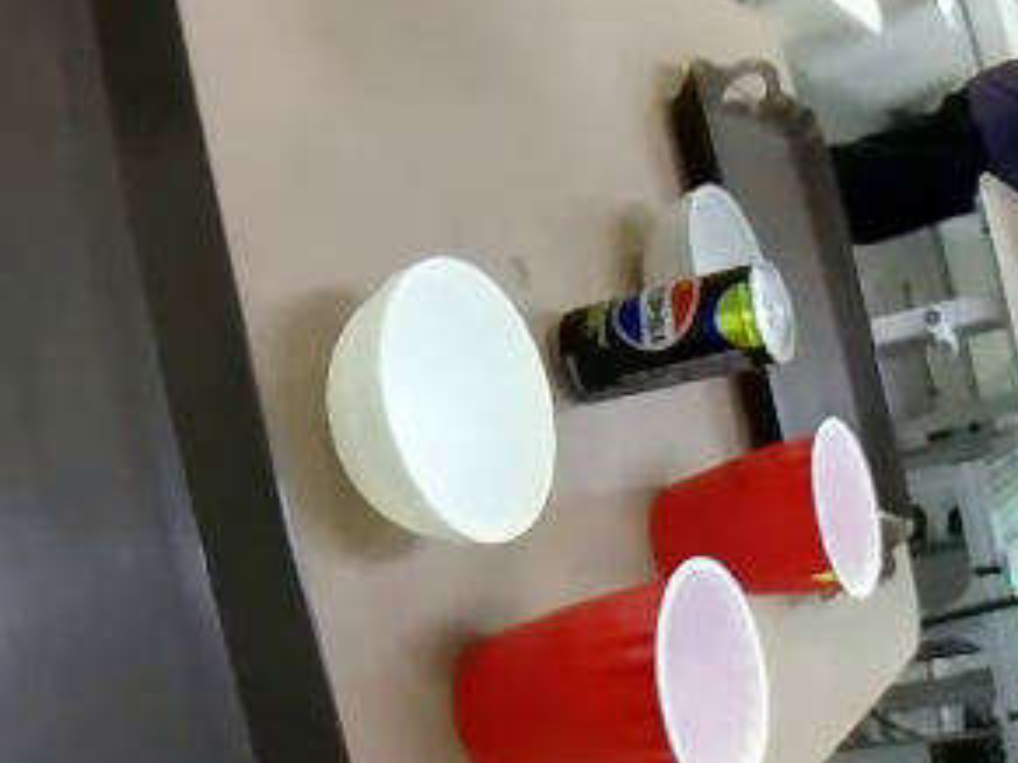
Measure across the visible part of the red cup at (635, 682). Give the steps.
Physical size ≈ 13.0 cm
Edges: (456, 682), (767, 682)
Size in the image = 767 − 456 = 311 px
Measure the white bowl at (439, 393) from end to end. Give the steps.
Physical size ≈ 10.2 cm
Edges: (406, 272), (473, 540)
Size in the image = √((473 − 406)² + (540 − 272)²) = 276 px
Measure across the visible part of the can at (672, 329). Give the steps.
Physical size ≈ 4.5 cm
Edges: (665, 289), (682, 378)
Size in the image = √((682 − 665)² + (378 − 289)²) = 91 px
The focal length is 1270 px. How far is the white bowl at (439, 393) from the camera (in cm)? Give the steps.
Distance = focal length × physical size / size in the image = 1270 × 10.2 / 276 = 46.9 cm
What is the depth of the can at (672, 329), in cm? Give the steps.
Distance = focal length × physical size / size in the image = 1270 × 4.5 / 91 = 62.8 cm
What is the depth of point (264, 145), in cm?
46.9
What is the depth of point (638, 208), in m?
0.763
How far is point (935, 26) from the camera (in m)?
2.676
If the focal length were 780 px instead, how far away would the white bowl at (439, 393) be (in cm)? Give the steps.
Distance = focal length × physical size / size in the image = 780 × 10.2 / 276 = 28.8 cm
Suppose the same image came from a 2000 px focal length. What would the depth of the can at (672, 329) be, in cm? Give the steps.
Distance = focal length × physical size / size in the image = 2000 × 4.5 / 91 = 98.9 cm
